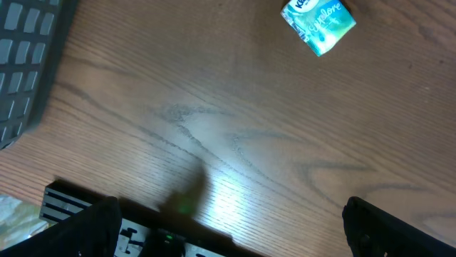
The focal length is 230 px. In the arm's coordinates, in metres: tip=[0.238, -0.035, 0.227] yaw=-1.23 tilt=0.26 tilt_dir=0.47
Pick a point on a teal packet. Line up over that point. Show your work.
Teal packet: at (320, 20)
Where the gripper would land: (234, 119)
Error right in the picture ≈ 0.099 m
Error up in the picture ≈ 0.125 m
Picture right, in the arm's axes = (cos(yaw), sin(yaw)) = (cos(-1.23), sin(-1.23)) = (0.334, -0.942)
Picture up, in the arm's axes = (-sin(yaw), cos(yaw)) = (0.942, 0.334)
Move = error right × picture right + error up × picture up = 0.099 × (0.334, -0.942) + 0.125 × (0.942, 0.334) = (0.151, -0.052) m
New position = tip + move = (0.238, -0.035) + (0.151, -0.052) = (0.389, -0.087) m
Distance to move = √(0.151² + (-0.052)²) = 0.160 m
Lined up before moving (within 0.02 m)? 0.160 ≥ 0.02, so no
